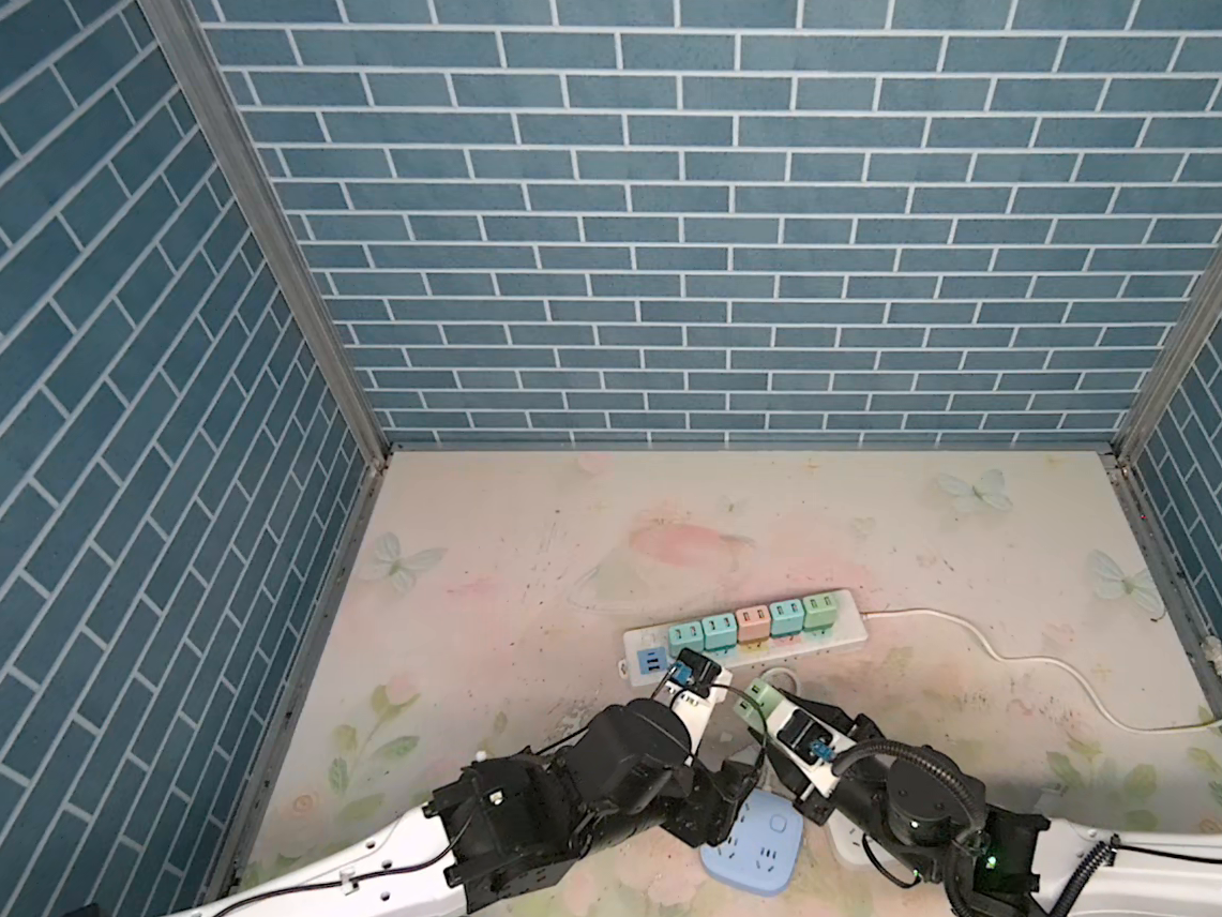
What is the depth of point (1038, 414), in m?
1.24
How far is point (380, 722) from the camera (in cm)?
94.7
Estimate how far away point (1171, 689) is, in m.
0.99
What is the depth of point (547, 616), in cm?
104.4
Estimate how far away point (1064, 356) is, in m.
1.14
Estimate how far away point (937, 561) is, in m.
1.10
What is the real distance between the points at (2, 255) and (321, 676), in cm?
55.6
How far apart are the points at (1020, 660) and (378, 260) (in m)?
0.97
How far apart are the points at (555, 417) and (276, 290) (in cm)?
40.3
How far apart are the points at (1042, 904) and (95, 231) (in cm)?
97.5
